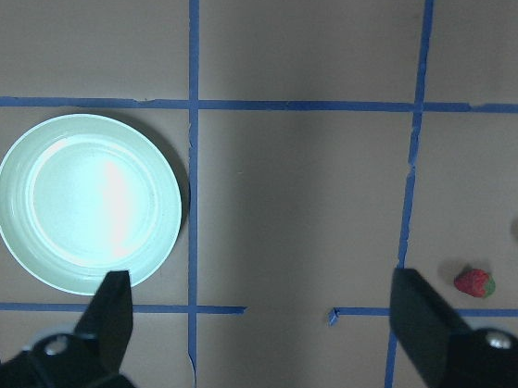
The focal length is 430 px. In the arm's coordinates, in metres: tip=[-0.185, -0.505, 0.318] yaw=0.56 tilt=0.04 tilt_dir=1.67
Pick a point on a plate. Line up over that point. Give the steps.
Plate: pixel (86, 197)
Going straight down, the gripper lands at: (241, 164)
Error right in the image ≈ -0.170 m
Error up in the image ≈ -0.033 m
Image right, in the arm's axes = (cos(yaw), sin(yaw)) = (cos(0.56), sin(0.56)) = (0.847, 0.531)
Image up, in the arm's axes = (-sin(yaw), cos(yaw)) = (-0.531, 0.847)
Move = error right × image right + error up × image up = -0.170 × (0.847, 0.531) + (-0.033) × (-0.531, 0.847) = (-0.126, -0.118) m
New position = tip + move = (-0.185, -0.505) + (-0.126, -0.118) = (-0.311, -0.623) m
Distance to move = √((-0.126)² + (-0.118)²) = 0.173 m
Lined up before moving (within 0.02 m)? 0.173 ≥ 0.02, so no
